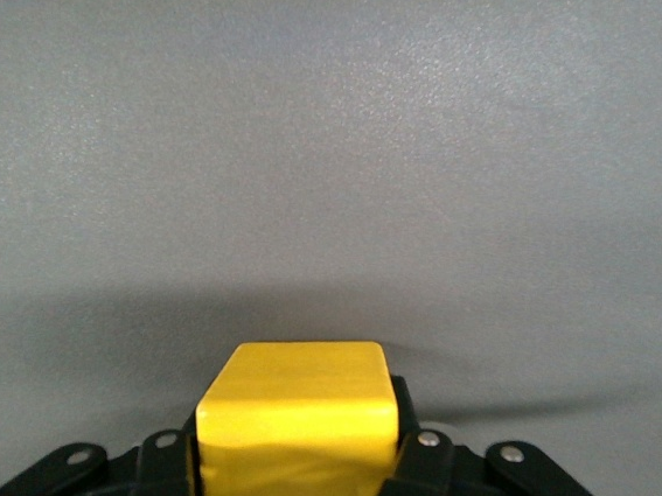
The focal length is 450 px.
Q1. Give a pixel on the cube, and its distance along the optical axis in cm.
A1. (298, 426), 10.2 cm

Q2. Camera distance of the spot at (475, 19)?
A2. Close to 14.4 cm.

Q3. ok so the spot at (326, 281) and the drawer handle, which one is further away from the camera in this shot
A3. I don't see a drawer handle.

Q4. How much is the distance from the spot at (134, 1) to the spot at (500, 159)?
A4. I'd say 12.8 cm.

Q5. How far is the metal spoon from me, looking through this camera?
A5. I can't find the metal spoon in this picture.

